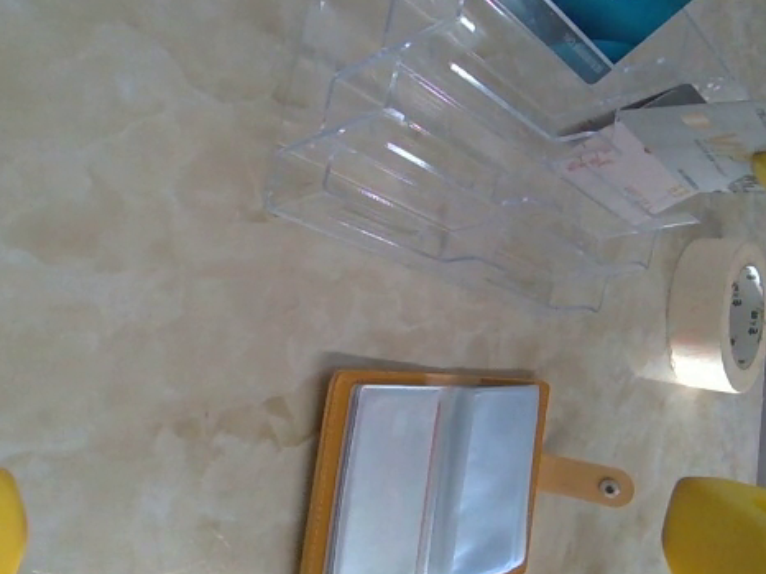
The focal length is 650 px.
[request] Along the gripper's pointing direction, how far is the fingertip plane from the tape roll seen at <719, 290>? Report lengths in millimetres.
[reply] 334 mm more.
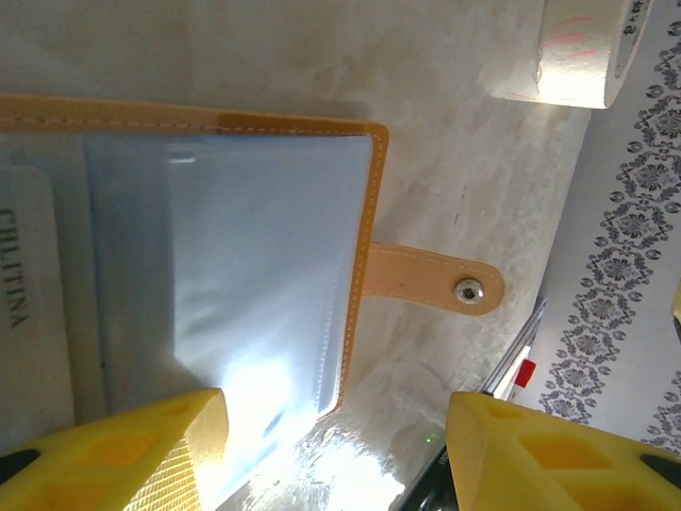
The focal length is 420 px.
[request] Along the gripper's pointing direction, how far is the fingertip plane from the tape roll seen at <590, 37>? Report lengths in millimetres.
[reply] 177 mm more.
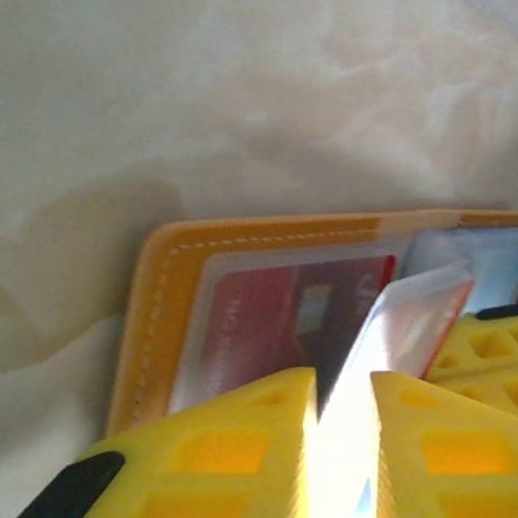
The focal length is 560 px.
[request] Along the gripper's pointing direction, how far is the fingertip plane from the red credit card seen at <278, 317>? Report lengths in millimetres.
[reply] 17 mm more.
